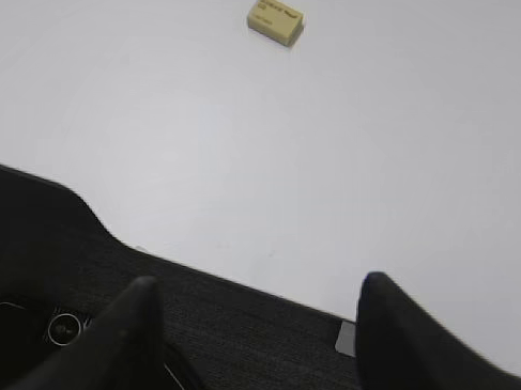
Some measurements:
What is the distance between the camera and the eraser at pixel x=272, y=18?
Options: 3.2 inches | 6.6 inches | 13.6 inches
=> 13.6 inches
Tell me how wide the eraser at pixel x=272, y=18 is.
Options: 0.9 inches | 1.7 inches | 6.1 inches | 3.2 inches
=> 0.9 inches
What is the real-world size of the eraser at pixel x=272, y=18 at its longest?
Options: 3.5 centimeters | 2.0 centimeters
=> 3.5 centimeters
